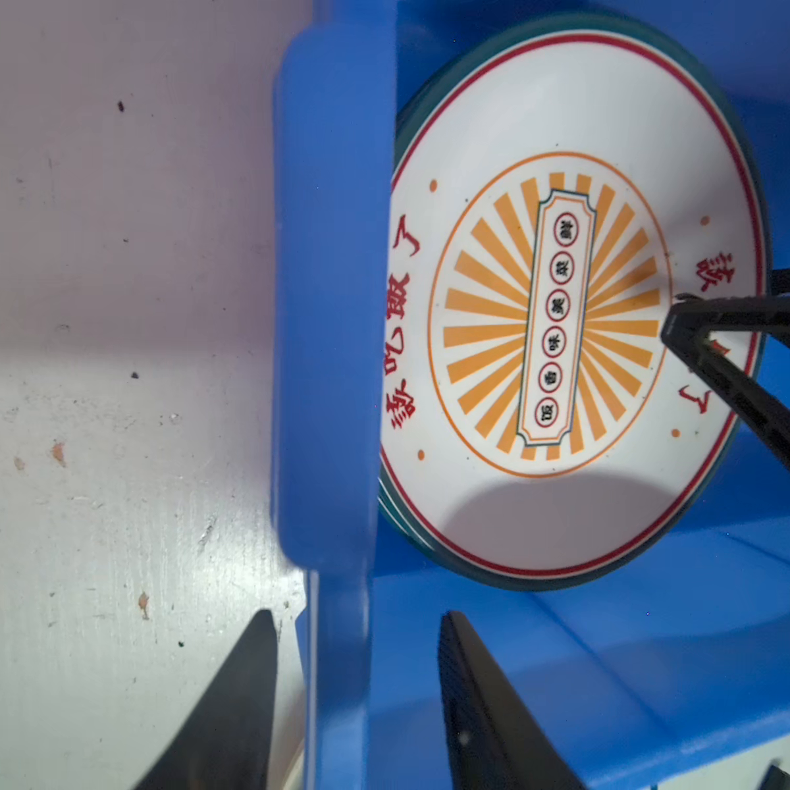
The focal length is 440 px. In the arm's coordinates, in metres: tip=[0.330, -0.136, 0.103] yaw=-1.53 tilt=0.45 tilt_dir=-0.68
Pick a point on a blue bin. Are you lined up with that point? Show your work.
Blue bin: at (774, 621)
Going straight down, the gripper lands at: (355, 643)
Error right in the image: about 0.188 m
Error up in the image: about -0.051 m (measured parallel to the ground, though from here the point appears above the landing spot)
Image right, in the arm's axes = (cos(yaw), sin(yaw)) = (cos(-1.53), sin(-1.53)) = (0.041, -0.999)
Image up, in the arm's axes = (-sin(yaw), cos(yaw)) = (0.999, 0.041)
Move = error right * image right + error up * image up = 0.188 * (0.041, -0.999) + (-0.051) * (0.999, 0.041) = (-0.043, -0.190) m
Target = tip + move = (0.330, -0.136) + (-0.043, -0.190) = (0.287, -0.326) m
Length of the move = sqrt((-0.043)^2 + (-0.190)^2) = 0.195 m
Lined up (within 0.02 m)? 0.195 >= 0.02, so no
